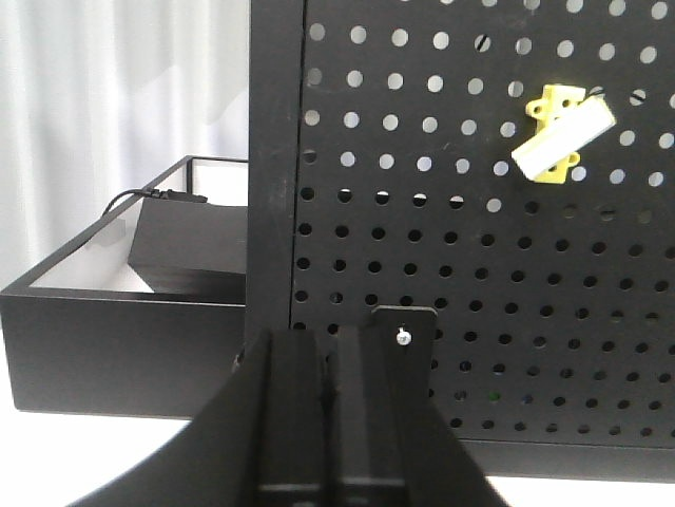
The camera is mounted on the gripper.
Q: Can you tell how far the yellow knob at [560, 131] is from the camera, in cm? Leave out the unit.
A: 19.6
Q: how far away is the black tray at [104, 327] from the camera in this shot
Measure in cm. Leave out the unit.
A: 27.4
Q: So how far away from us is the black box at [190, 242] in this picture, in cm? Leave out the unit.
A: 28.5
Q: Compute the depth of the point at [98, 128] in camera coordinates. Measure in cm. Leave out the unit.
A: 93.8
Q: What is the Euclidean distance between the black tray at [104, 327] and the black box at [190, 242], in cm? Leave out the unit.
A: 6.2
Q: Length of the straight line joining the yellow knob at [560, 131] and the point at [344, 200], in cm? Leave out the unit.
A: 8.8
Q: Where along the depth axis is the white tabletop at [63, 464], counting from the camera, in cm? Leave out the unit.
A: 26.1
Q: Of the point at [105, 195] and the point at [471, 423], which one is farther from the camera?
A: point at [105, 195]
